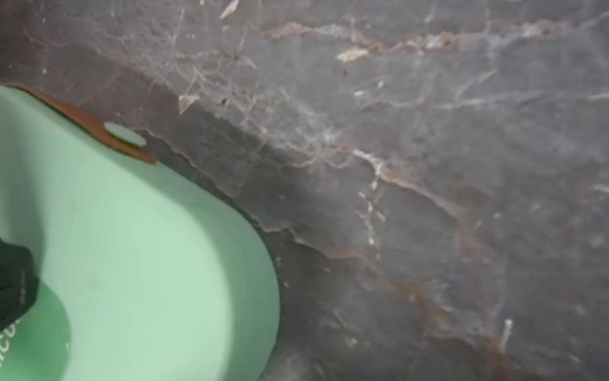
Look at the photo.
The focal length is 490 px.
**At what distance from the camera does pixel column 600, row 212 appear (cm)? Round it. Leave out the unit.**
10

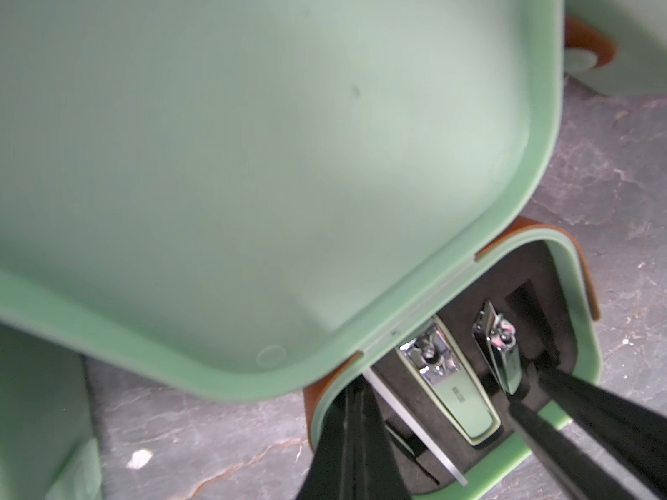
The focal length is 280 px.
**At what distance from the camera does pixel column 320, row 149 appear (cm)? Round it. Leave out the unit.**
7

